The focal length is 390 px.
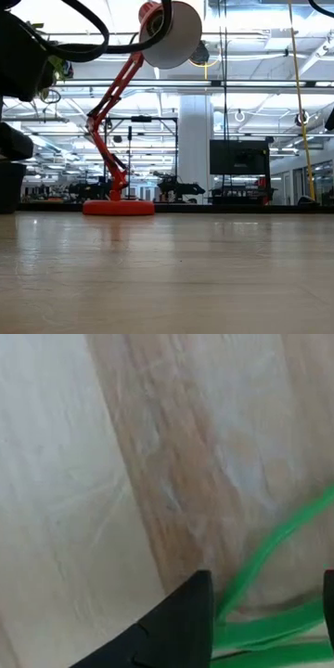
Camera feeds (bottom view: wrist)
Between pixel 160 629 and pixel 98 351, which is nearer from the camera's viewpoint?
pixel 160 629

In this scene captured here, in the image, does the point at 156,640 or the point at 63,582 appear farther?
the point at 63,582

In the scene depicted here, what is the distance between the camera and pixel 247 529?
104 mm

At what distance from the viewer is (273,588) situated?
108mm

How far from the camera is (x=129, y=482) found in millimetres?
100

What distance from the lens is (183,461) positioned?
99 millimetres

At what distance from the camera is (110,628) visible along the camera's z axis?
108 millimetres

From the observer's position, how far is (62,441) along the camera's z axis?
97mm

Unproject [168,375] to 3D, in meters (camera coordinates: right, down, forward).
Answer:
(0.001, -0.030, 0.095)

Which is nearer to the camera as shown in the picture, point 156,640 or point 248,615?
point 156,640

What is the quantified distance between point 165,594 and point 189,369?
0.058m

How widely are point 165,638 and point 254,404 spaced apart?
0.199 feet

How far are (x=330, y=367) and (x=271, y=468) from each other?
0.030 metres

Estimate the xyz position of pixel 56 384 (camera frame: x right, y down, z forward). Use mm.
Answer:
(-24, -26, 95)

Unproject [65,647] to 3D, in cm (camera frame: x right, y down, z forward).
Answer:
(-2.6, 3.9, 10.8)

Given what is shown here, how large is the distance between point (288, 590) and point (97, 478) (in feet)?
0.200

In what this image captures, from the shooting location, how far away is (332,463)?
102mm

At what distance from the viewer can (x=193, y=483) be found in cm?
10.0

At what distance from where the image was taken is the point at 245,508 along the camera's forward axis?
0.337 ft

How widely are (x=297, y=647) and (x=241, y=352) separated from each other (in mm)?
84

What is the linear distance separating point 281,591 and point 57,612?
2.40 inches
